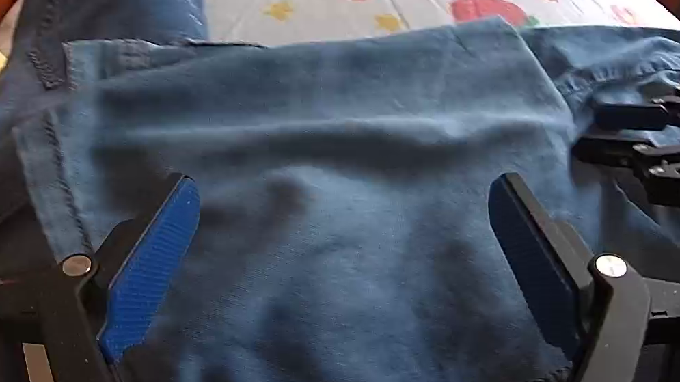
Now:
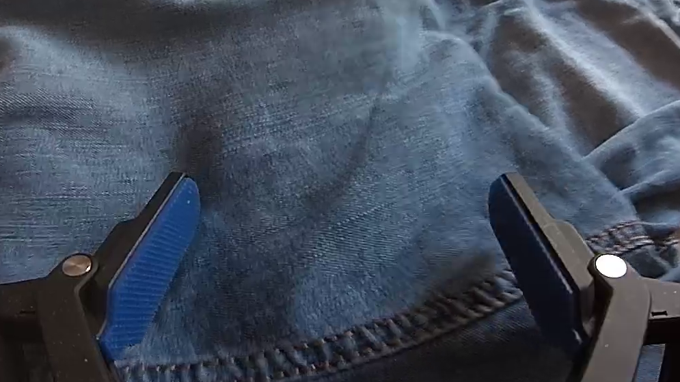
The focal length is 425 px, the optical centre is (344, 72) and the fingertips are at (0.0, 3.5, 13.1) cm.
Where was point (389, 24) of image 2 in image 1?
[558, 157]
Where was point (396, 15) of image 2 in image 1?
[561, 149]
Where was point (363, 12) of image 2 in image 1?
[543, 149]
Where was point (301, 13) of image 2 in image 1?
[505, 150]
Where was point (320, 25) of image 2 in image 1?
[517, 160]
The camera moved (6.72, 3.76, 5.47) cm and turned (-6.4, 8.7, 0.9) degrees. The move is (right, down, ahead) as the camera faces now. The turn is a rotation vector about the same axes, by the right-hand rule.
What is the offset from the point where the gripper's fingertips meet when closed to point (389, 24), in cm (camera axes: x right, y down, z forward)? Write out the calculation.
In image 1: (558, 157)
Lens distortion: too large to triangulate
Depth by eye ~ 16.7 cm
Right of the camera = (x - centre x) * depth / focal length = (389 - 344) * 16.7 / 425 = 1.8 cm
Down from the camera = (y - centre y) * depth / focal length = (24 - 72) * 16.7 / 425 = -1.9 cm
From the fingertips = (right, down, depth) - fingertips = (1.8, -1.9, 16.7) - (0.0, 3.5, 13.1) = (1.8, -5.4, 3.6) cm
Would closing now pinch that exact spot? no
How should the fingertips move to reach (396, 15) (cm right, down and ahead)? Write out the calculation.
In image 1: (561, 149)
Lens distortion: too large to triangulate
Depth by eye ~ 17.2 cm
Right of the camera = (x - centre x) * depth / focal length = (396 - 344) * 17.2 / 425 = 2.1 cm
Down from the camera = (y - centre y) * depth / focal length = (15 - 72) * 17.2 / 425 = -2.3 cm
From the fingertips = (right, down, depth) - fingertips = (2.1, -2.3, 17.2) - (0.0, 3.5, 13.1) = (2.1, -5.8, 4.1) cm
Would closing now pinch that exact spot? no
